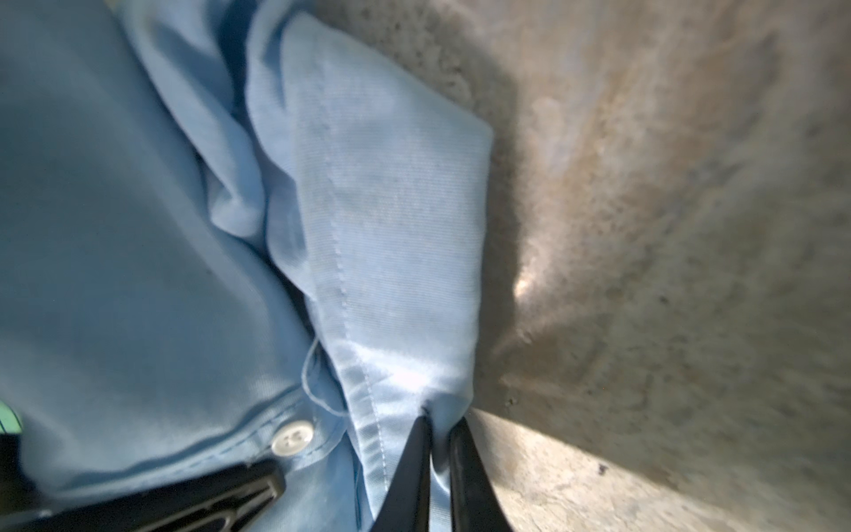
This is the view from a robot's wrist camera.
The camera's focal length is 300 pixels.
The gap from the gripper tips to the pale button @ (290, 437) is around 43 millimetres.
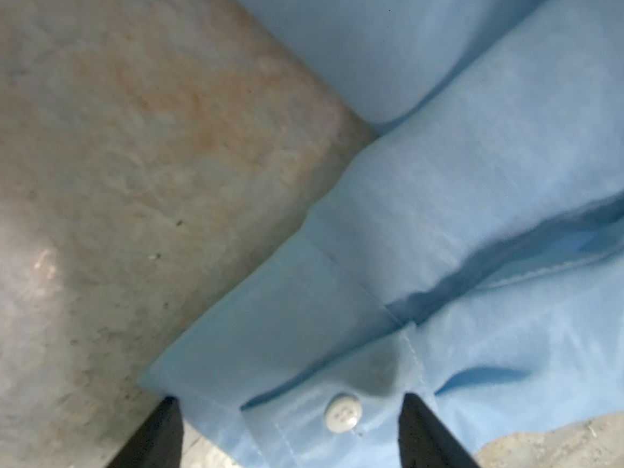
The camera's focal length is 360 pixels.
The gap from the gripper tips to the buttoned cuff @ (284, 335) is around 19 millimetres.
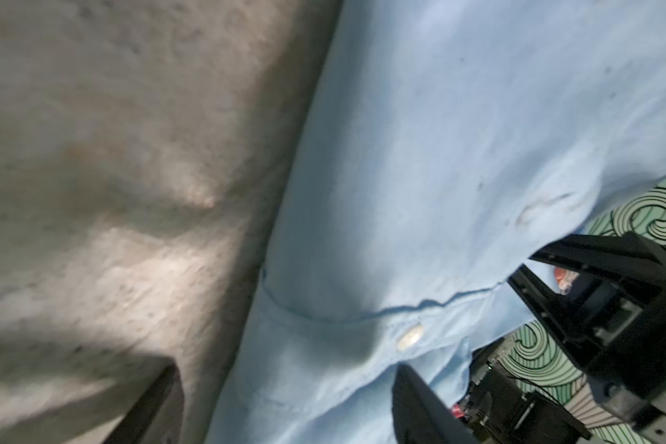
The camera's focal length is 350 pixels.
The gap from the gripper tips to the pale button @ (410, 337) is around 42 millimetres.
